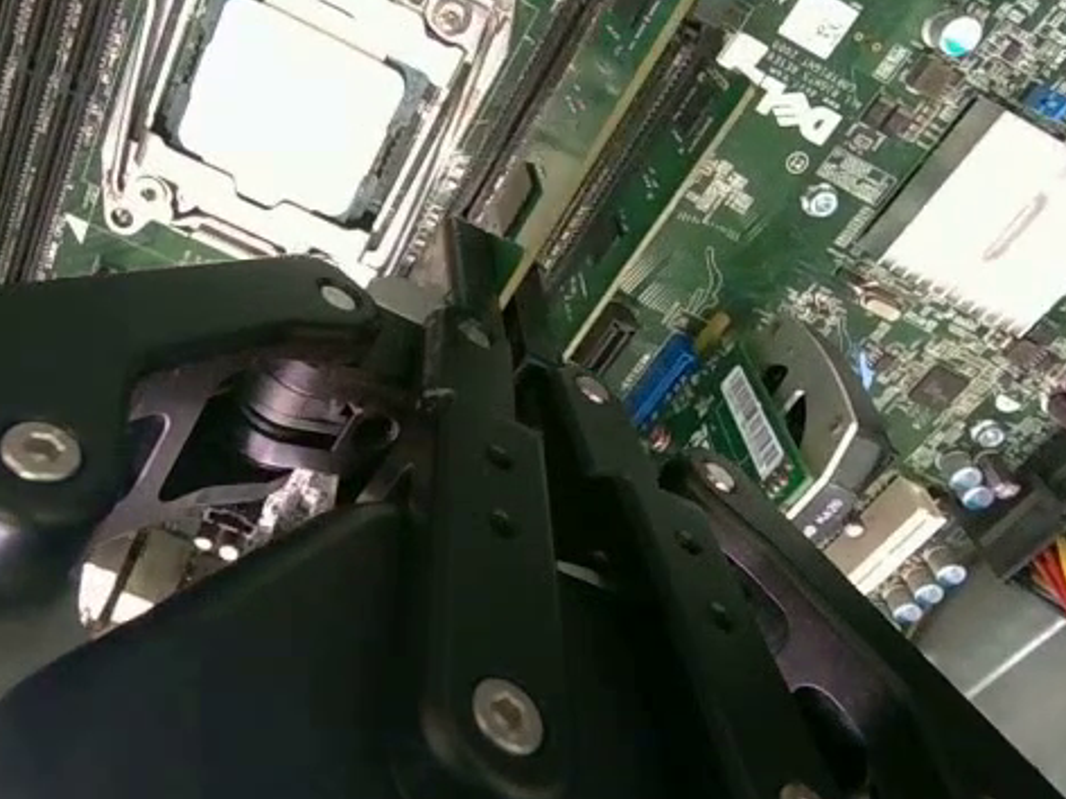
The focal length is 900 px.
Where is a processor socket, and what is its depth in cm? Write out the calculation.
Pixel: (310, 73)
Endpoints: (147, 11), (478, 110)
Span in pixels = √((478 − 147)² + (110 − 11)²) = 345 px
True span ≈ 7.6 cm
Distance from the camera = focal length × true span / span in pixels = 900 × 7.6 / 345 = 19.8 cm
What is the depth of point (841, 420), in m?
0.17
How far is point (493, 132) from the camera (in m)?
0.21
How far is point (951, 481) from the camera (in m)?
0.24
